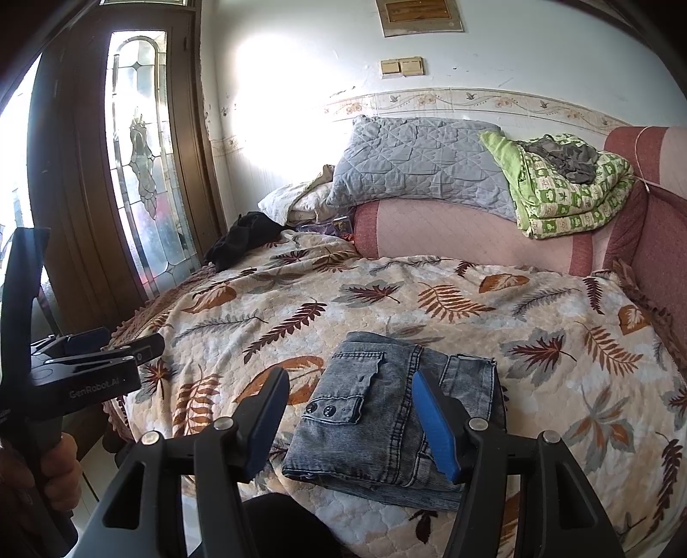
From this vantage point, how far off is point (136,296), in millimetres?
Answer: 886 millimetres
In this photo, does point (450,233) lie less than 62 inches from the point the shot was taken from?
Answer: Yes
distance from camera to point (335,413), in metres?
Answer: 0.262 metres
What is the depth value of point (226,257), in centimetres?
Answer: 83.3 centimetres
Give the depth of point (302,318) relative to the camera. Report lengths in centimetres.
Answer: 53.3 centimetres
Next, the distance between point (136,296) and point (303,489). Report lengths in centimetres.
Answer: 112.4 centimetres
